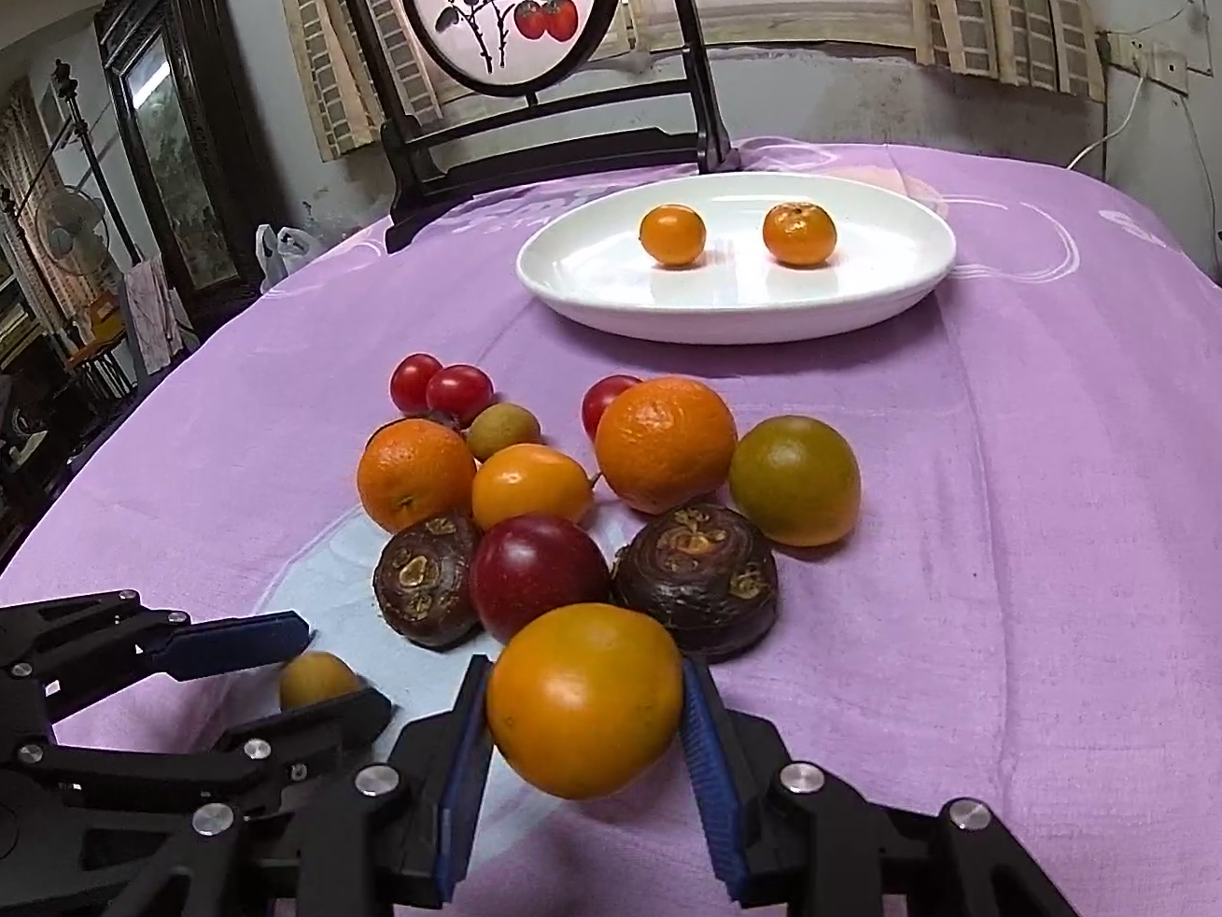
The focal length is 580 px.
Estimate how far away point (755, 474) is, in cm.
15.8
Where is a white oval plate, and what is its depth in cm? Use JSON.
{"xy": [927, 281], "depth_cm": 20.4}
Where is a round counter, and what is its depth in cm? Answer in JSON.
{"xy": [1067, 571], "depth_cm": 13.0}
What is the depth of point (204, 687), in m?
0.18
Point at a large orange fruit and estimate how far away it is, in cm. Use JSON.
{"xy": [586, 701], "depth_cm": 9.6}
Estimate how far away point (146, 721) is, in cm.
17.3
